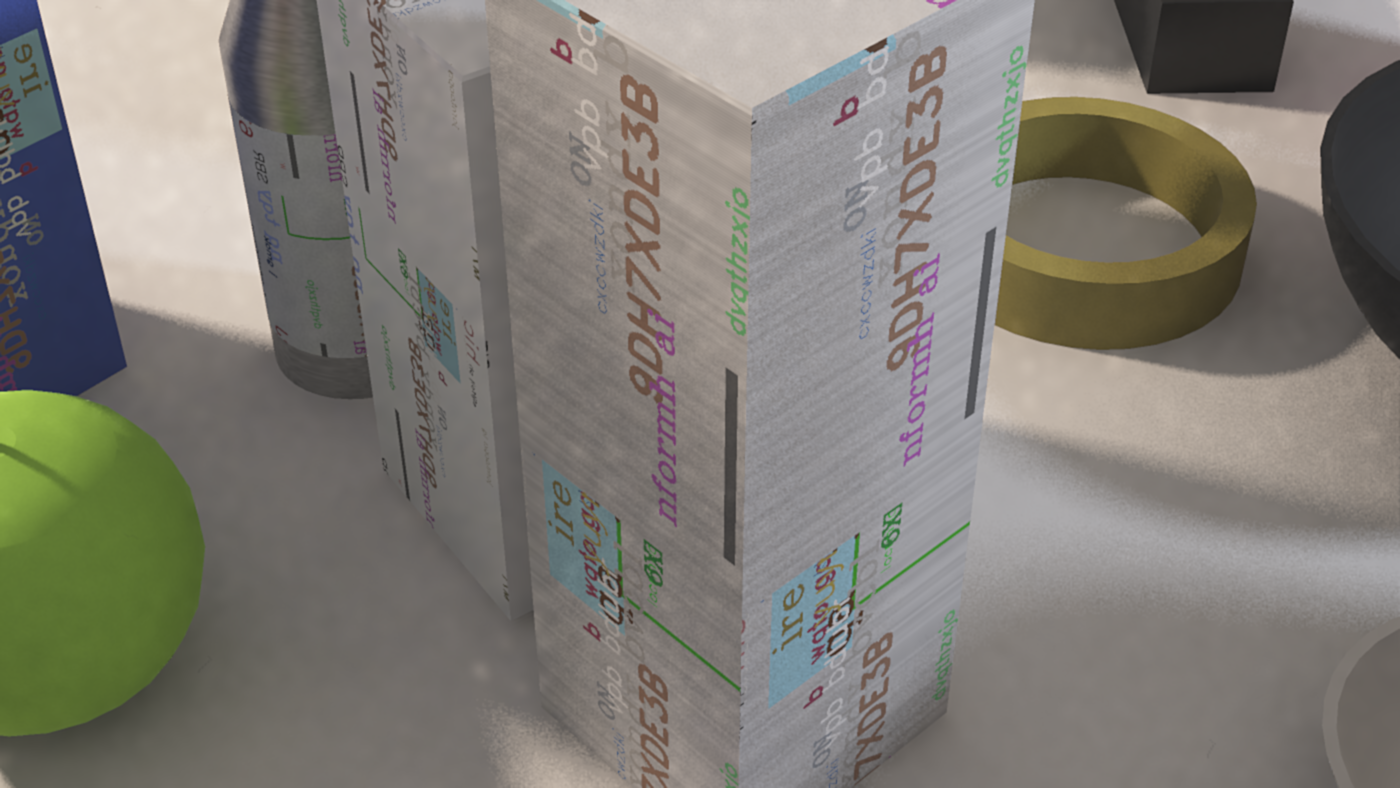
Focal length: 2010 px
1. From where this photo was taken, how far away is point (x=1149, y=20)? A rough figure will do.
Around 0.67 m.
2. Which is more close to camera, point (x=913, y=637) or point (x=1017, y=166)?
Point (x=913, y=637).
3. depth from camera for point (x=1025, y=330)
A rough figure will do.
Around 0.58 m.
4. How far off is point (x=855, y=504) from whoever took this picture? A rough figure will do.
Around 0.39 m.
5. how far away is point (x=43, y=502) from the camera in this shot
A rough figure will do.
Around 0.43 m.
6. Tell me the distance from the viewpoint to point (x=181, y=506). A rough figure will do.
Around 0.45 m.
